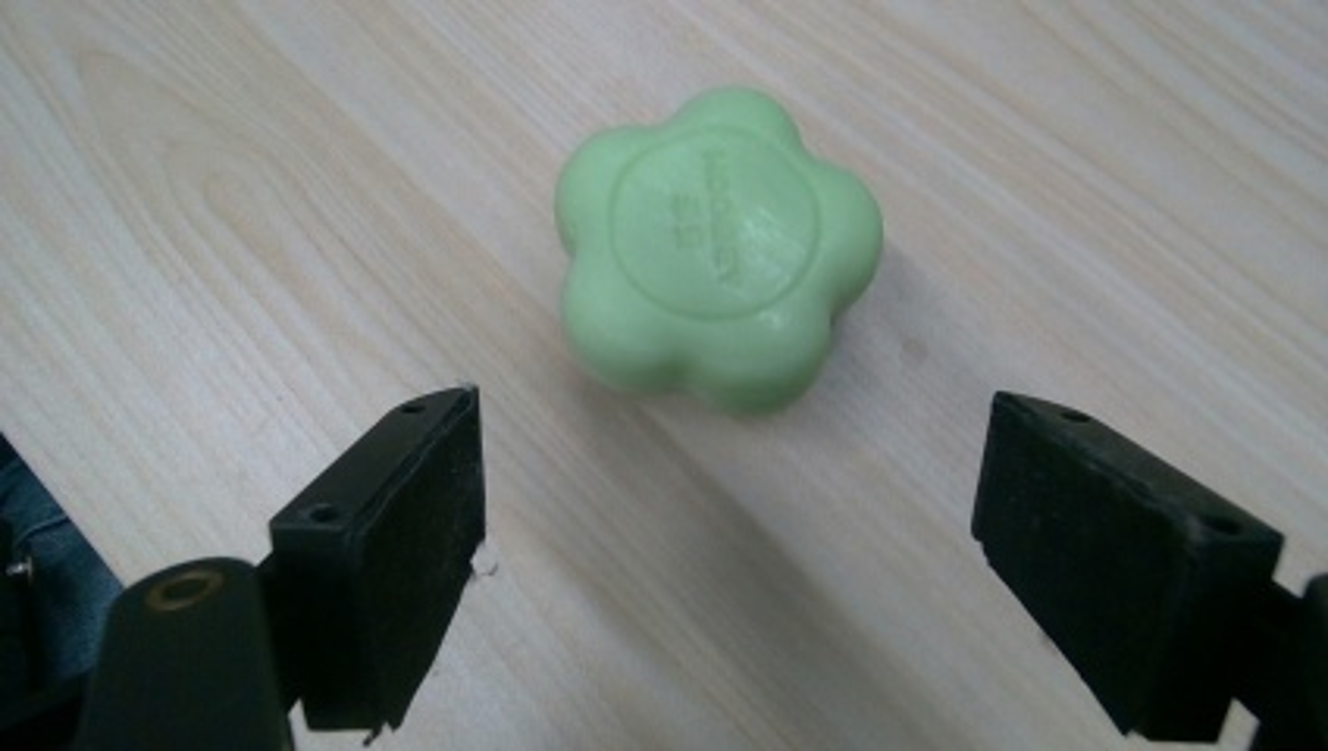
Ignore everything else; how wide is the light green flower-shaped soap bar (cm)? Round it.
Roughly 6 cm
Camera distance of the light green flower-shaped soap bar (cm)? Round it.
Roughly 12 cm
